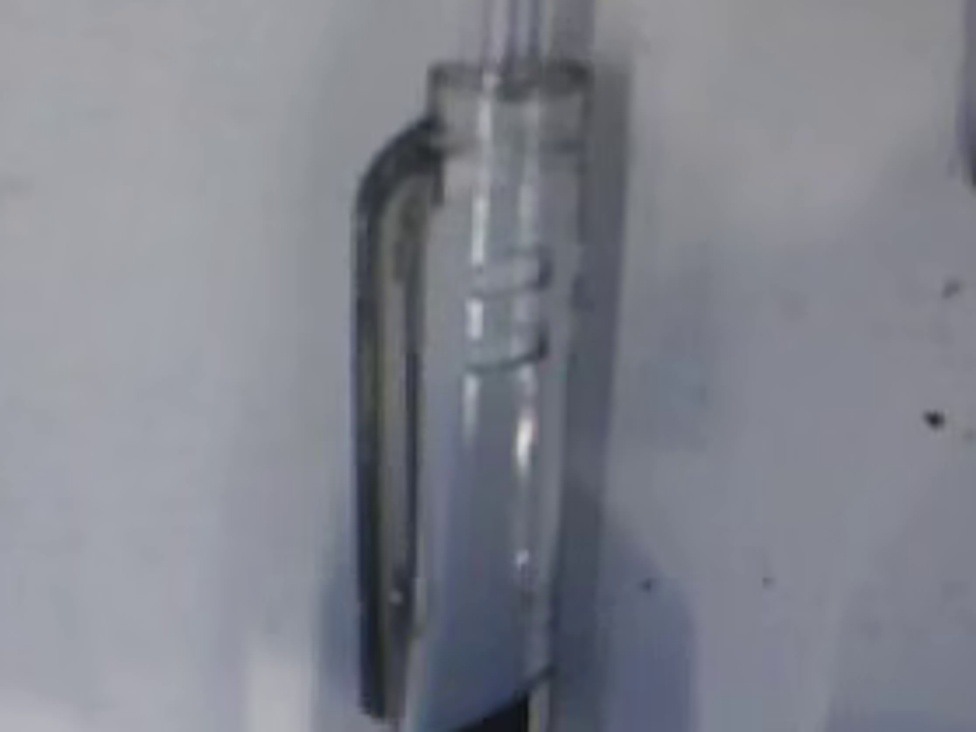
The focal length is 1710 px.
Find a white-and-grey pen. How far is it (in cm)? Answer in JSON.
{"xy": [470, 204], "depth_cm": 11.1}
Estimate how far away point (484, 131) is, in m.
0.110
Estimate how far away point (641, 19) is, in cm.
11.5
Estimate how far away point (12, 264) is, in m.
0.127
